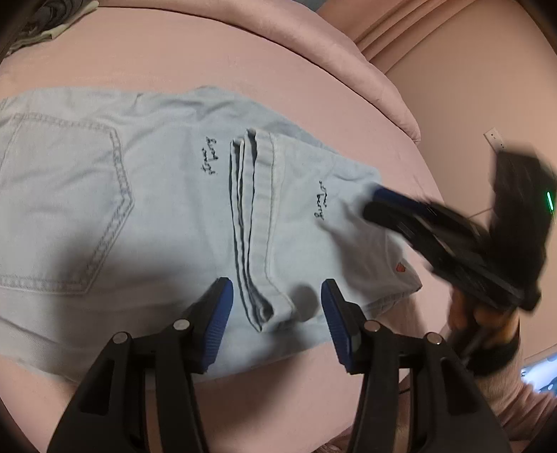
Q1. Estimate depth: pixel (336, 242). Roughly is fine.
A1. Close to 17 centimeters.

Q2. Estimate the real-world distance between pixel (152, 220) and pixel (326, 71). Roughly is fine.
A2. Close to 52 centimeters.

Q3. quick q: pixel (152, 220) under 6 centimeters from the cam? True or false?
A3. False

Q4. which of pixel (459, 181) and pixel (326, 71) does the camera see from farther away
A4. The farther one is pixel (459, 181).

Q5. What is the range offset of pixel (308, 54) behind pixel (358, 151)? Roughly is fine.
A5. Estimated 7 centimeters.

Q6. Quick one: depth of pixel (263, 336)? Roughly is fine.
A6. Approximately 11 centimeters.

Q7. Pixel (459, 181) from pixel (308, 54), distance? Roughly is fine.
A7. I get 86 centimeters.

